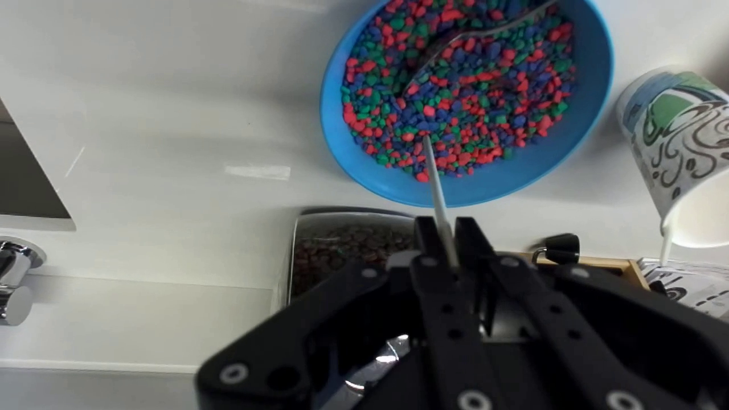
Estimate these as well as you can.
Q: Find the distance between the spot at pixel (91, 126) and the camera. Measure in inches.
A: Roughly 13.2 inches from the viewpoint.
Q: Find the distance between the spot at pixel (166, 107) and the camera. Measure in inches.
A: Roughly 12.7 inches from the viewpoint.
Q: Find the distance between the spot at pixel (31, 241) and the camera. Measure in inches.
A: Roughly 17.9 inches from the viewpoint.
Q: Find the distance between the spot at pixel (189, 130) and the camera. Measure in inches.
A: Roughly 13.4 inches from the viewpoint.
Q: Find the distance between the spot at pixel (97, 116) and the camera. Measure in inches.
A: Roughly 12.9 inches from the viewpoint.
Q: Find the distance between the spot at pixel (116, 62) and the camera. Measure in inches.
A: Roughly 11.5 inches from the viewpoint.
